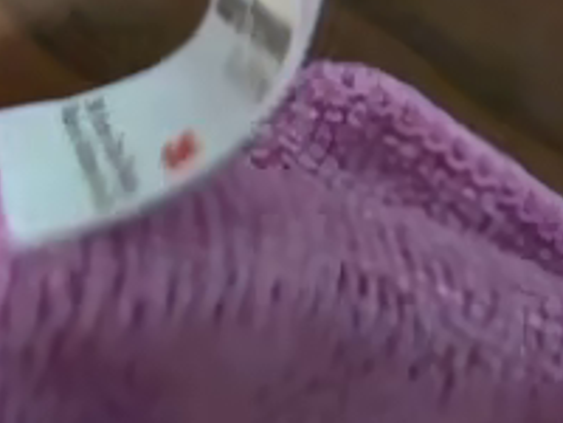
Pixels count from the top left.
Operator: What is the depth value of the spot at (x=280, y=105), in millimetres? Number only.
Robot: 87
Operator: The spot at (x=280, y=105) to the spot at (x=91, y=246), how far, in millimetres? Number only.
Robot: 23
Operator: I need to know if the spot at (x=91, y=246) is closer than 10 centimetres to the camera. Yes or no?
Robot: Yes.
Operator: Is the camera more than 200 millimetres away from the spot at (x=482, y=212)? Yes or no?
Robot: No.
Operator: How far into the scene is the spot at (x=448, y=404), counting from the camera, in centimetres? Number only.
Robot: 9.4
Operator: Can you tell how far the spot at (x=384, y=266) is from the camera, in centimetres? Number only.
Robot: 9.0
